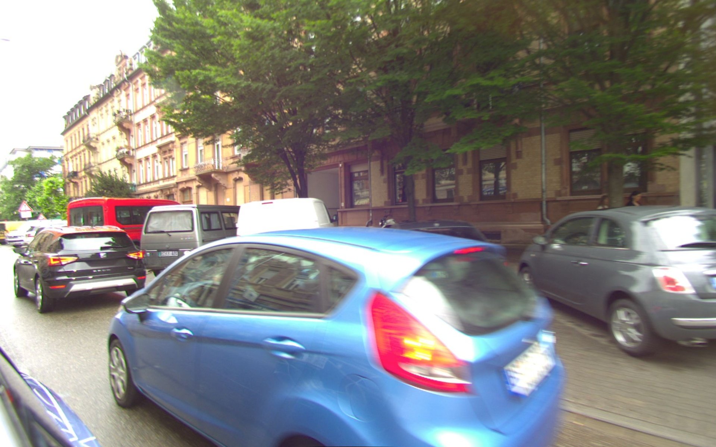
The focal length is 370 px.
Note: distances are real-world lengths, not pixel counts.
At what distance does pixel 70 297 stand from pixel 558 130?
1350 cm

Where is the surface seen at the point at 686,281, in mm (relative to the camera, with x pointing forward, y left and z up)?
(3480, -3128, -542)

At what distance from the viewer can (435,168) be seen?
9.16 meters

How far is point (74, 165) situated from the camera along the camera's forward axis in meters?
55.6

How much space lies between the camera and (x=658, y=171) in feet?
34.2

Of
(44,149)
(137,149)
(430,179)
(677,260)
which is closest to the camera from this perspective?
(677,260)

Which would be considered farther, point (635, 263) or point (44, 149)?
point (44, 149)

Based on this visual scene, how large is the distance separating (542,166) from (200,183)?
22.9 m

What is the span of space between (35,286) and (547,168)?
13.7 meters

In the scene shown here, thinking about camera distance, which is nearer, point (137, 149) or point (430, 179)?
point (430, 179)

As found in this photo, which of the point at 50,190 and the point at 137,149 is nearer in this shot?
the point at 137,149

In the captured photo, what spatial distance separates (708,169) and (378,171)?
1084 centimetres

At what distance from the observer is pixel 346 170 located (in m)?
18.5

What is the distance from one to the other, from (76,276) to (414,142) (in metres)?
7.81

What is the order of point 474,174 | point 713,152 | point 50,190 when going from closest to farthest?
point 713,152
point 474,174
point 50,190

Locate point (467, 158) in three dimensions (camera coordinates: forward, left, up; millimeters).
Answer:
(13958, -4305, 2318)

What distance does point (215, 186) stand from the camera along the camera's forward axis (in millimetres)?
27523

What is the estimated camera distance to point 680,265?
137 inches

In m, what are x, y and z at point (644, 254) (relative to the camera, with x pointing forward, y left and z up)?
(3.75, -2.94, -0.31)

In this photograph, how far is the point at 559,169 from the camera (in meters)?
12.1

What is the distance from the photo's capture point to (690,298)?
11.0ft

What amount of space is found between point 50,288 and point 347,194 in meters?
13.4

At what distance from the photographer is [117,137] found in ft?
137
